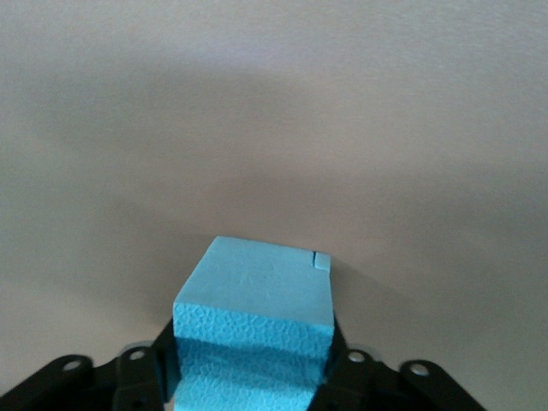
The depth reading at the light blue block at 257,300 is 12.3 centimeters.
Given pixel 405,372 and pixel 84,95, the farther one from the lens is pixel 84,95.
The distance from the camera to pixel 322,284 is 13.9 centimeters.
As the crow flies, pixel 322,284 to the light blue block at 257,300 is 3.1 centimeters.
